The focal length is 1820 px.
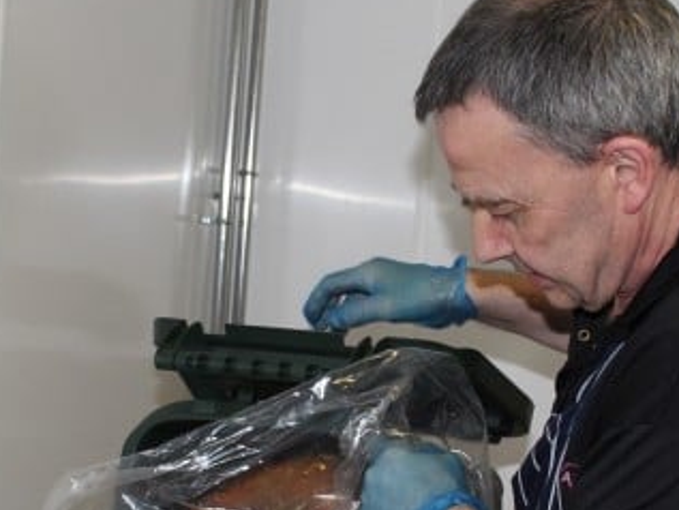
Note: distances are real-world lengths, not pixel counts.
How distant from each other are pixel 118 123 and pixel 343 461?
2.35ft

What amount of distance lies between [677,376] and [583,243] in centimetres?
22

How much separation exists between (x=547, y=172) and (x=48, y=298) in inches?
27.8

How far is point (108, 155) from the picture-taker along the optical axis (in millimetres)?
2143

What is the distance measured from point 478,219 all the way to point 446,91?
0.14 m

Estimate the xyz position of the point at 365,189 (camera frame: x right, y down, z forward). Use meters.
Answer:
(0.03, -0.09, 2.51)

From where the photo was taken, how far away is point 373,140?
251cm

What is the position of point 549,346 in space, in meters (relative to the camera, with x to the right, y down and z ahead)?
(0.25, 0.11, 2.17)

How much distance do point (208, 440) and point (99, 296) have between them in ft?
1.95

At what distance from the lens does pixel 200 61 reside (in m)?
2.41

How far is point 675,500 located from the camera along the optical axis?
1.31 meters

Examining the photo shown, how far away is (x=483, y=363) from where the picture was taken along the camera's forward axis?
1844mm

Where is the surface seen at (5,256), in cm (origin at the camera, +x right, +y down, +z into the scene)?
(-35, 0, 187)

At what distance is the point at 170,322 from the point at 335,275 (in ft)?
1.05

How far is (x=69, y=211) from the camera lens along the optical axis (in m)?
2.03

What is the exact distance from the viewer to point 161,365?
71.3 inches

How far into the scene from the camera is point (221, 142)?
250 centimetres

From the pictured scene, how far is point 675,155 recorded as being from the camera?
1.51m
